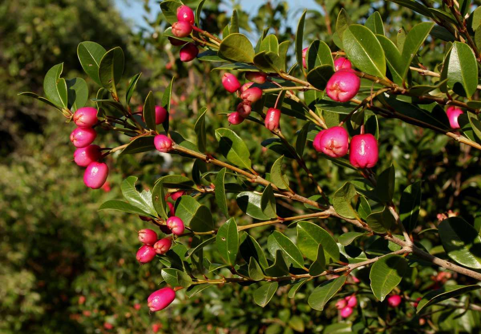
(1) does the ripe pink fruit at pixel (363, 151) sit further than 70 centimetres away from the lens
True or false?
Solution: false
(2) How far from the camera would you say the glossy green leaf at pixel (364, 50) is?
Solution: The depth is 37.4 centimetres.
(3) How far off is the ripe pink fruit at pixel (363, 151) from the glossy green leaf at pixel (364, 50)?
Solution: Straight line: 5.9 centimetres.
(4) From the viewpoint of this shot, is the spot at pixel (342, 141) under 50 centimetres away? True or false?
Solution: true
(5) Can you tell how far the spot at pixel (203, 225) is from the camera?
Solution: Maybe 42.0 centimetres.
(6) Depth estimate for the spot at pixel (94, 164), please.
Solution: That's 41.8 centimetres.
